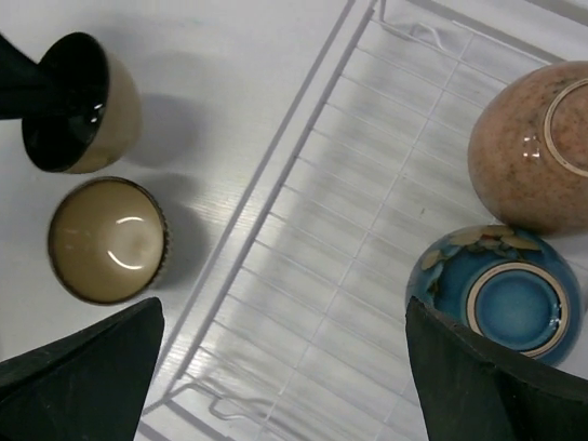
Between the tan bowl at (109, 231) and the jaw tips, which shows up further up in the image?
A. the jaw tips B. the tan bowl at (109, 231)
B
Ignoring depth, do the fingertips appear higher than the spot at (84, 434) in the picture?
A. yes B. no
A
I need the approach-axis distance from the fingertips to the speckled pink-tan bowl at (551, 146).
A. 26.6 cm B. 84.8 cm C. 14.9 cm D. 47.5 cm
C
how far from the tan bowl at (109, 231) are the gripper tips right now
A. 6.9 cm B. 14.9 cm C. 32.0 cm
C
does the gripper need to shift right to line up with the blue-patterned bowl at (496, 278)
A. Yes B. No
A
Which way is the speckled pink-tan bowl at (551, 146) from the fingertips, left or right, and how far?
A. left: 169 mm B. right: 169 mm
B
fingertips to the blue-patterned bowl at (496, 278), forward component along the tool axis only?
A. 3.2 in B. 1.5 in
A
